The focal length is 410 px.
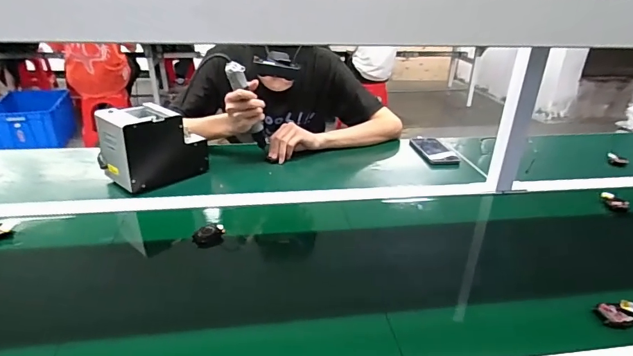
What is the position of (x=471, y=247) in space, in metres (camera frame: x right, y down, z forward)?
(0.378, 0.170, 1.002)

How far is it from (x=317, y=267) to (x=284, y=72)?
2.183ft

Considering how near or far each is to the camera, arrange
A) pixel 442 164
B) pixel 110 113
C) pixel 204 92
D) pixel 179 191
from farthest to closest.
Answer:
pixel 204 92, pixel 442 164, pixel 179 191, pixel 110 113

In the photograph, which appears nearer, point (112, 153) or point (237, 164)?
point (112, 153)

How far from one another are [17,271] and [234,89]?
0.915m

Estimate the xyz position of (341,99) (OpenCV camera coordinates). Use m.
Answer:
(0.073, -0.230, 1.213)

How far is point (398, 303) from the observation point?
1185mm

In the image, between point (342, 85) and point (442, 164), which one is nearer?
point (442, 164)

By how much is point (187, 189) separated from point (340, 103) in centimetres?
54.3

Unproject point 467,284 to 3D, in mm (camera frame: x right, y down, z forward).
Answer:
(375, 266, 1022)

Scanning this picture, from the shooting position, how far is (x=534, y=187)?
88.6 centimetres

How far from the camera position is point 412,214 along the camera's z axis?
1128 millimetres

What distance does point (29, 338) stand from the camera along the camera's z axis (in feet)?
4.045

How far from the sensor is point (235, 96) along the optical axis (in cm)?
88.0

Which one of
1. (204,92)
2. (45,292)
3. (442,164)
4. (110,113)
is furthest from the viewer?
(45,292)

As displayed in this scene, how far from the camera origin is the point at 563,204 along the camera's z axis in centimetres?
86.5

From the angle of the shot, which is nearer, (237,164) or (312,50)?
(237,164)

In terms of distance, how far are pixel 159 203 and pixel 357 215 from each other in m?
0.571

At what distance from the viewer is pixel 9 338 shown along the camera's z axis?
120.9 centimetres

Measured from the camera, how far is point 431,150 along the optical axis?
110.5 cm

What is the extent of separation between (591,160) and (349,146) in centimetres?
67.0

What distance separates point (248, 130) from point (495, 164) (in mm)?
546

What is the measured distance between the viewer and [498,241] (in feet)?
3.075
